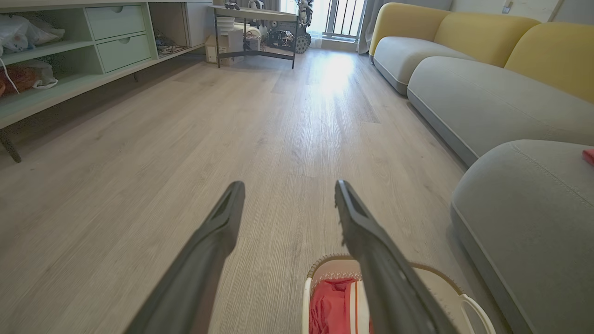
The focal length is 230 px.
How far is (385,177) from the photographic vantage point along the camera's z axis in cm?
93.3

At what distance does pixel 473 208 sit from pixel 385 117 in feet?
3.220

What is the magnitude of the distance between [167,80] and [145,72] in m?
0.295

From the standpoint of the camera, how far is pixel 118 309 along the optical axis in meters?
0.472

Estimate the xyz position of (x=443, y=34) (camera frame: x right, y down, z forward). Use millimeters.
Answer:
(1481, -1342, 2217)

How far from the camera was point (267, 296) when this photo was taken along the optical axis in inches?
20.77

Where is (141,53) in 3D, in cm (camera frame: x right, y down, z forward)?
(-96.3, -70.3, 135.3)

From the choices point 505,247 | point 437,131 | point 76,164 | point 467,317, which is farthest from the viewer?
point 437,131

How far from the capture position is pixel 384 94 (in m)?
1.827

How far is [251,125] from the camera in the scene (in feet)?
3.923

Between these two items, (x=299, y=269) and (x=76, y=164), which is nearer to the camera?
(x=299, y=269)

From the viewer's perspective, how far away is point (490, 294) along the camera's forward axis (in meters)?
0.568

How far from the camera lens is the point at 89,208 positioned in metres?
0.672

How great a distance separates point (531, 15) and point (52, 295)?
294.7 cm

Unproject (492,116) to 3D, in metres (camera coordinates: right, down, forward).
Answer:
(0.761, -0.196, 0.862)

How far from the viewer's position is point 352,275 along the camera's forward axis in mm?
473

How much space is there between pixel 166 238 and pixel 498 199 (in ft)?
2.747

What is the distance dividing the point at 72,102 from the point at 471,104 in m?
2.097

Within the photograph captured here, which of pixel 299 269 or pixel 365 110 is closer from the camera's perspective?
pixel 299 269

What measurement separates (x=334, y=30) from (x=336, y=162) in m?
3.305

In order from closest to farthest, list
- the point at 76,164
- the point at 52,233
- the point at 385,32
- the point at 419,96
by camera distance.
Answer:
the point at 52,233, the point at 76,164, the point at 419,96, the point at 385,32

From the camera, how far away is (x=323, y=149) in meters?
1.065

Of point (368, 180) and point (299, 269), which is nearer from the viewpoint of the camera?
point (299, 269)
